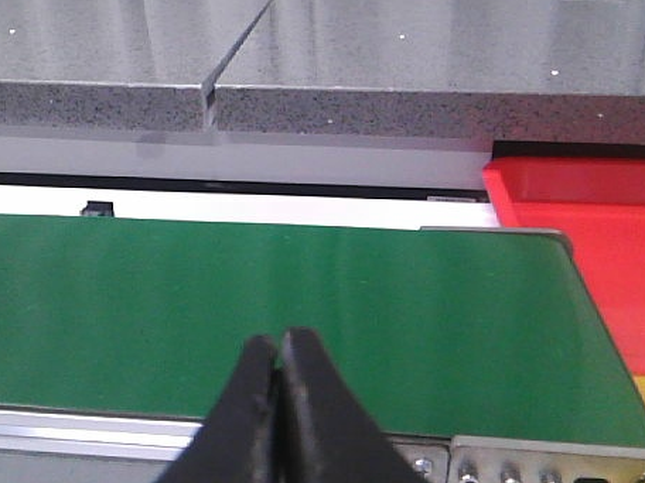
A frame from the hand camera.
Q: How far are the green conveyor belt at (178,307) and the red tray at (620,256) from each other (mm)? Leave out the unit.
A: 326
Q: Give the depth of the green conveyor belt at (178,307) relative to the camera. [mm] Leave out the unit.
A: 318
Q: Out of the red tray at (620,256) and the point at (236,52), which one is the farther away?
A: point at (236,52)
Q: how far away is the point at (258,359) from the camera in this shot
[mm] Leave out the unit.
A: 105
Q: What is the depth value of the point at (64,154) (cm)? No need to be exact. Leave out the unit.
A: 57
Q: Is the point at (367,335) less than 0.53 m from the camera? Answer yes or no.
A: yes
